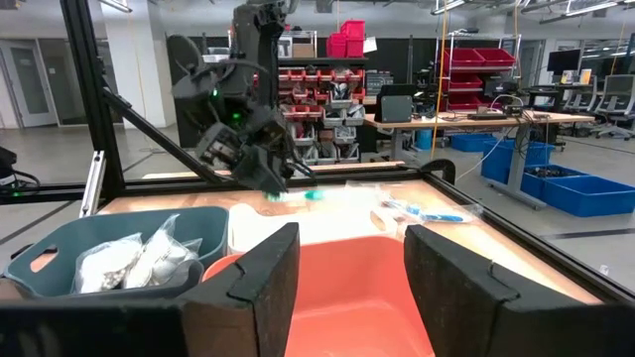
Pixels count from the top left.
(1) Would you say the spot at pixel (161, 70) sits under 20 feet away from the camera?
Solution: Yes
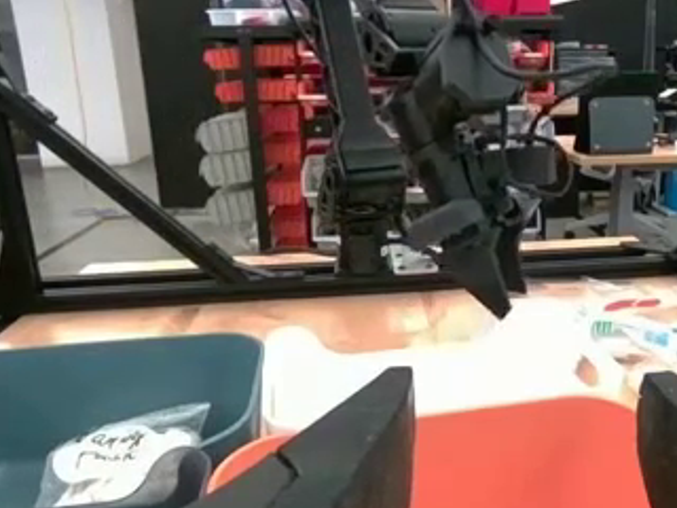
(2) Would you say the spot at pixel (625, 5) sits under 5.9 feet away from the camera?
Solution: No
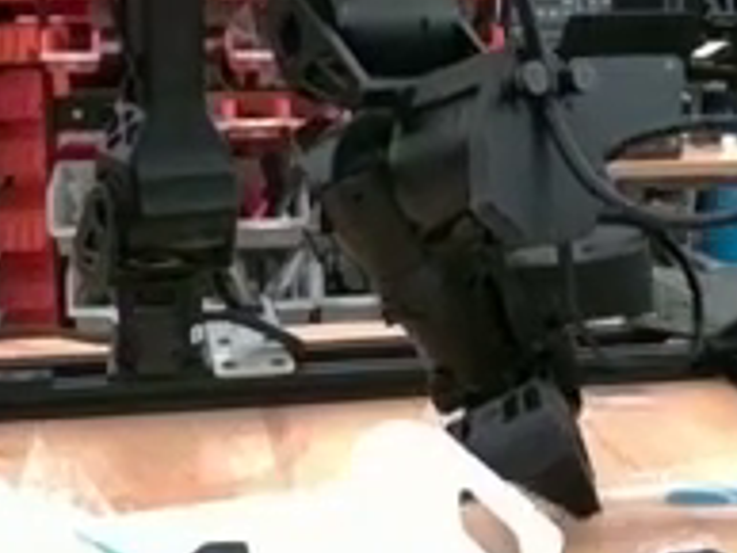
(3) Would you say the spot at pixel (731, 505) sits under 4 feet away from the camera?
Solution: Yes
